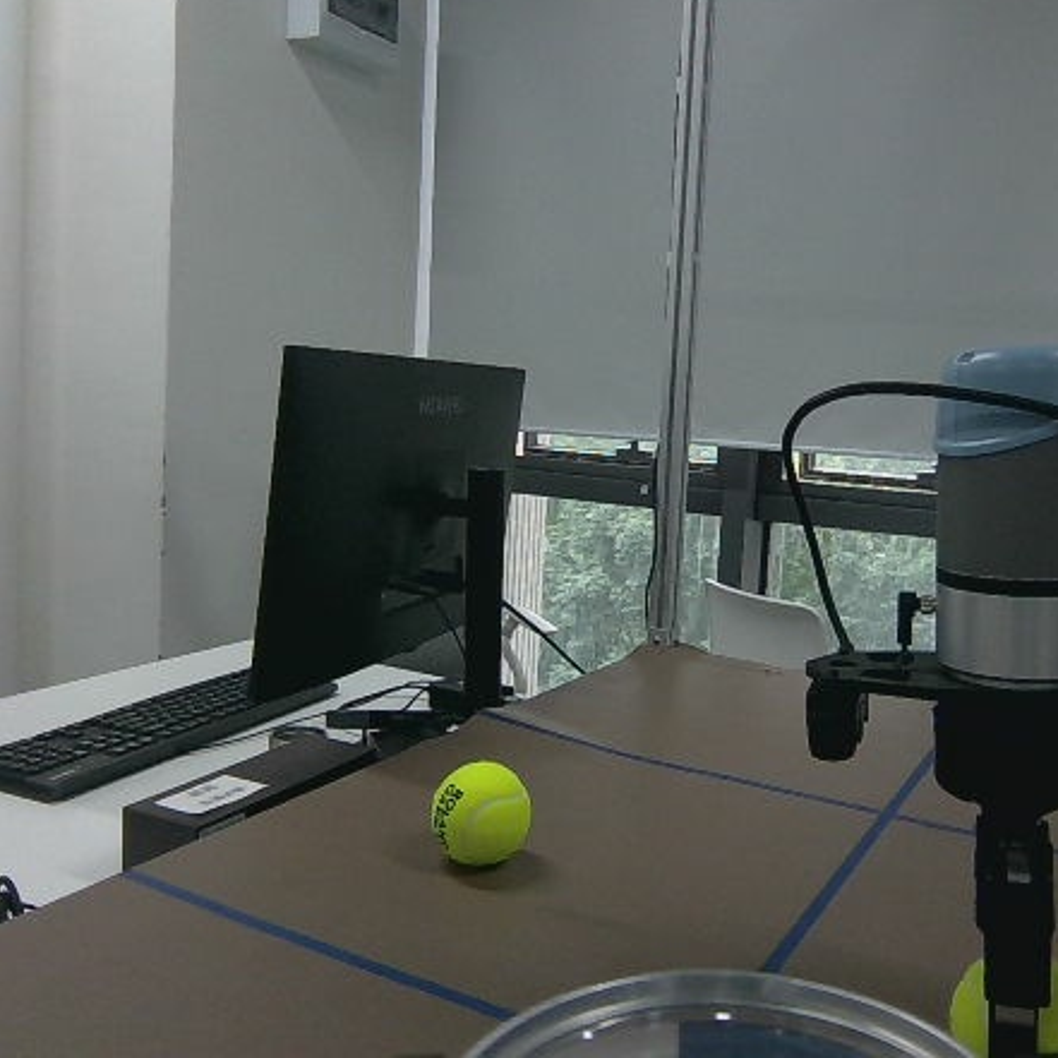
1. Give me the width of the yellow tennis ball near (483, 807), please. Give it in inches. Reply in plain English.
The yellow tennis ball near (483, 807) is approximately 2.6 in in width.
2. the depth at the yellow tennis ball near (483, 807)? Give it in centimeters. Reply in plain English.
The yellow tennis ball near (483, 807) is at a depth of 74.2 cm.
